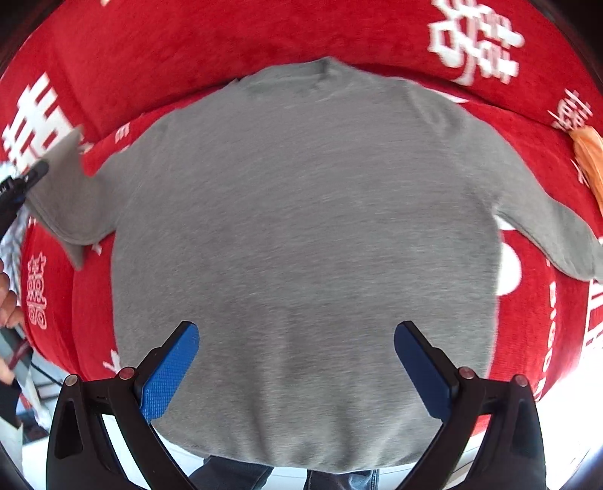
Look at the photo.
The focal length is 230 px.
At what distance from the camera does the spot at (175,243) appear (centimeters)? 22.2 cm
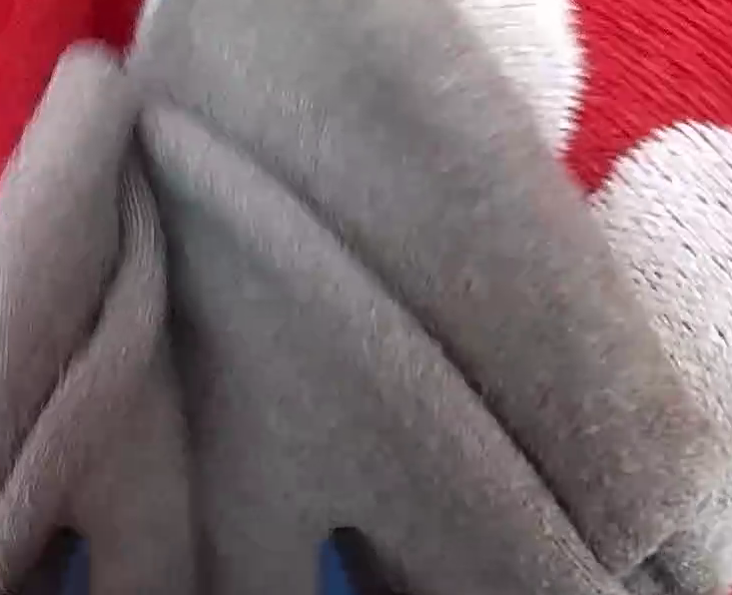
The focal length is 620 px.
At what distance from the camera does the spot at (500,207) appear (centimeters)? 11.2 cm
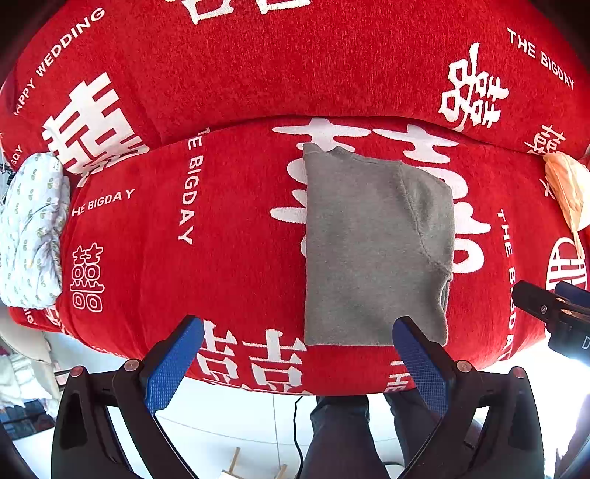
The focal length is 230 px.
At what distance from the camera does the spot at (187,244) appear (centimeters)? 44.2 cm
